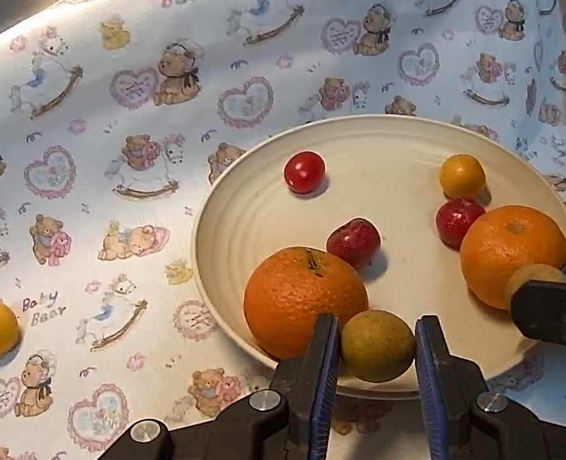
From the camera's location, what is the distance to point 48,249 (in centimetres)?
22.9

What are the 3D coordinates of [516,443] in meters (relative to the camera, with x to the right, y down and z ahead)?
(0.041, 0.041, 0.057)

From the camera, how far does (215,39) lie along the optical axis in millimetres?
204

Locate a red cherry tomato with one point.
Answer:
(304,171)

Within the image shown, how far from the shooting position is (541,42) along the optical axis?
0.27 meters

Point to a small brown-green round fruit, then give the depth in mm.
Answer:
[378, 358], 107 mm

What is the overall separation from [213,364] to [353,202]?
120 mm

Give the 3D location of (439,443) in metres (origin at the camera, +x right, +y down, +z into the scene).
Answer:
(0.030, 0.045, 0.069)

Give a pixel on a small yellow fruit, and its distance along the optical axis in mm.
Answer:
[463, 175], 203 mm

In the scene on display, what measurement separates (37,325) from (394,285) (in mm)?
205

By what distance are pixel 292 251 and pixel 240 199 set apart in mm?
80

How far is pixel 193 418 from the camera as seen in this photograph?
5.98 inches

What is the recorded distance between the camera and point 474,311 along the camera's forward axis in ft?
0.54

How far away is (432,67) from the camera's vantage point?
26.3 cm

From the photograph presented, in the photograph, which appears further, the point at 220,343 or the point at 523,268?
the point at 220,343

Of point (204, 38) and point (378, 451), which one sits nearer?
point (378, 451)

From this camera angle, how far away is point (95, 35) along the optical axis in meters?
0.18

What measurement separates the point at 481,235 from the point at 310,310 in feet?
0.26

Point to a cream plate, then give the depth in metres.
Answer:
(245, 206), 0.227 metres

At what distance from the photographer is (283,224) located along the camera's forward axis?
0.22 metres

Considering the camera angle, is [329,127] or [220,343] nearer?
[220,343]
